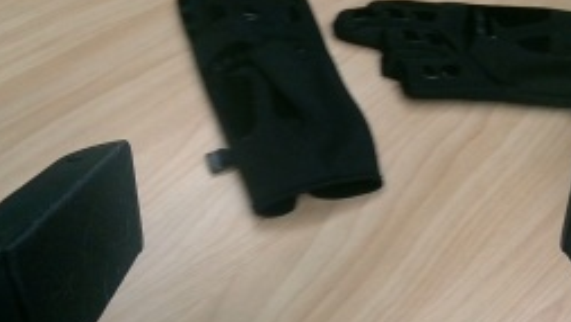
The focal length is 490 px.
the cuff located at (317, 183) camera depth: 28.3 cm
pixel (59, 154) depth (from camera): 30.8 cm
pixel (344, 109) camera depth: 31.8 cm
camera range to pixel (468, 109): 34.4 cm
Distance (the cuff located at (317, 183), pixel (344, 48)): 13.1 cm
